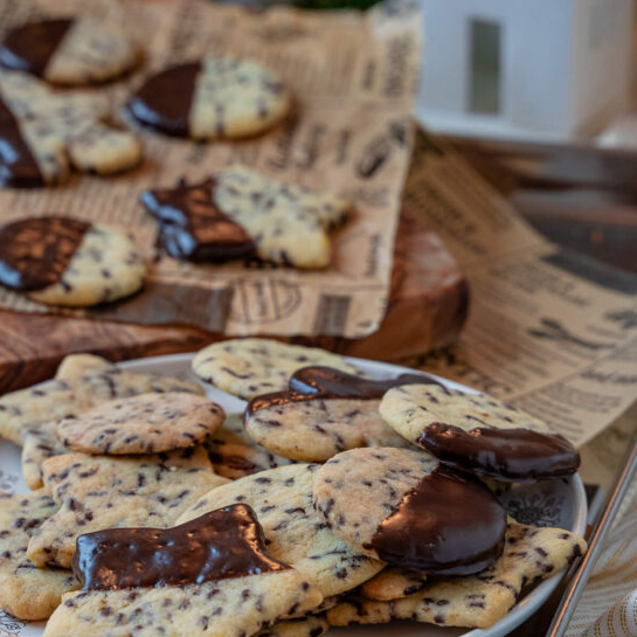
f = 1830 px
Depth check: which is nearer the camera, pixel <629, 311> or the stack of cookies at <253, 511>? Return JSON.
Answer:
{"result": "stack of cookies at <253, 511>"}
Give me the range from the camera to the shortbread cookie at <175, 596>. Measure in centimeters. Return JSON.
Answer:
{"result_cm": 53}
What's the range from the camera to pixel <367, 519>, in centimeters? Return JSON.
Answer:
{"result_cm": 54}
